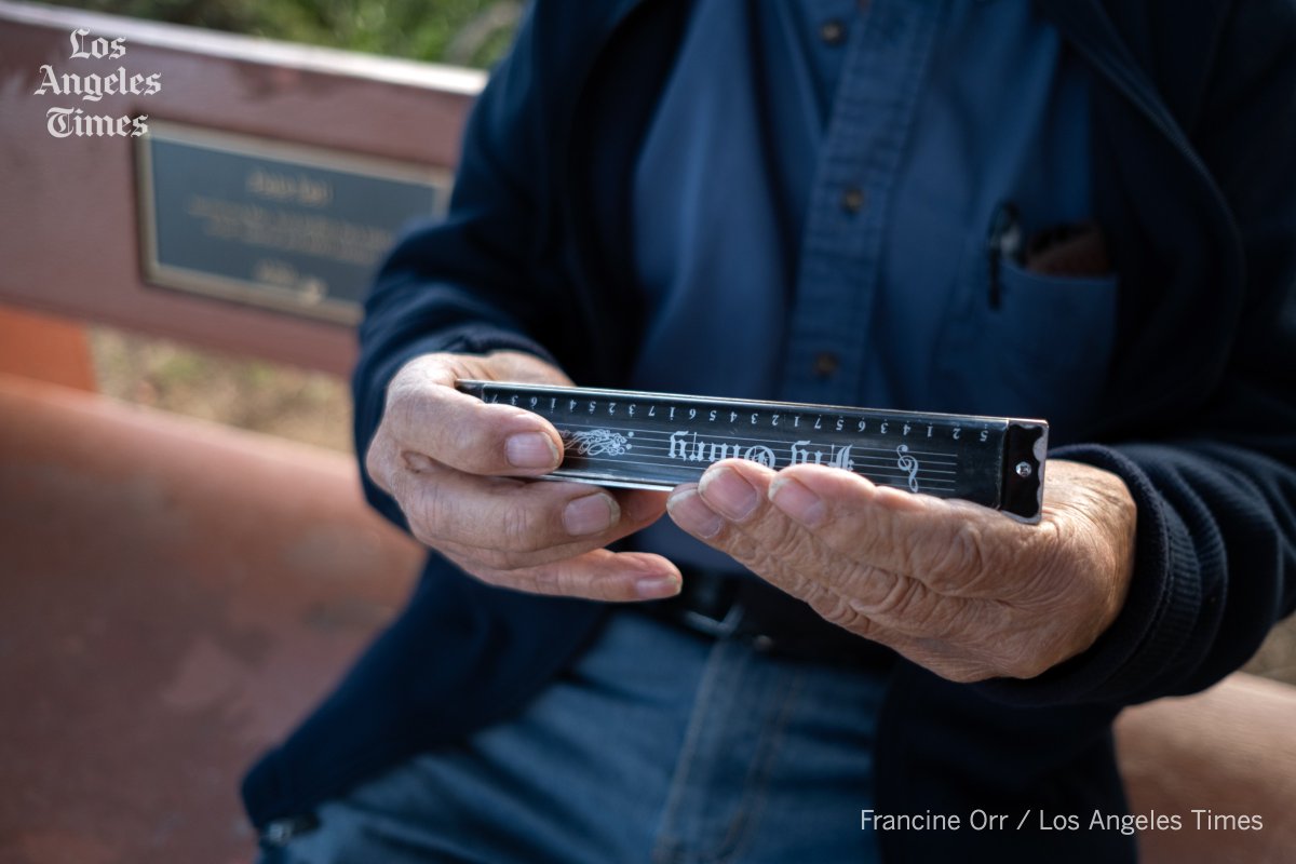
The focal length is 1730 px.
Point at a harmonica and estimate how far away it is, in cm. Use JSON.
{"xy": [784, 442], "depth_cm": 50.7}
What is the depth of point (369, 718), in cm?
63.1
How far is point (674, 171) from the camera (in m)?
0.661
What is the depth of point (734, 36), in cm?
64.3
